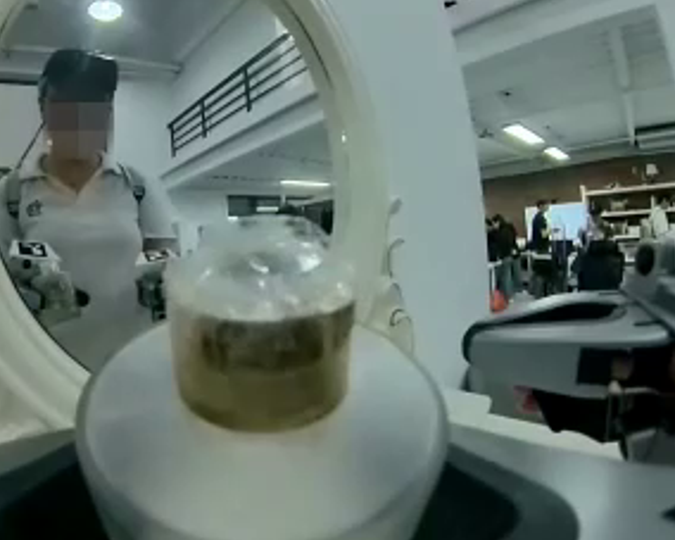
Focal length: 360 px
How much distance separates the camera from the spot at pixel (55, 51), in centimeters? Roughly 23.3 cm.
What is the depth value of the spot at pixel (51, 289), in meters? Roughly 0.244 m.
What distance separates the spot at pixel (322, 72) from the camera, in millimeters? Roughly 489 mm.
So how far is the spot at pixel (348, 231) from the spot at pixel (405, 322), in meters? Roughly 0.178 m.
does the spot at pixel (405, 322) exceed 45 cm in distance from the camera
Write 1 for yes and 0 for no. 1
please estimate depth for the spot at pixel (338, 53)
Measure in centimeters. Roughly 47.2 cm.
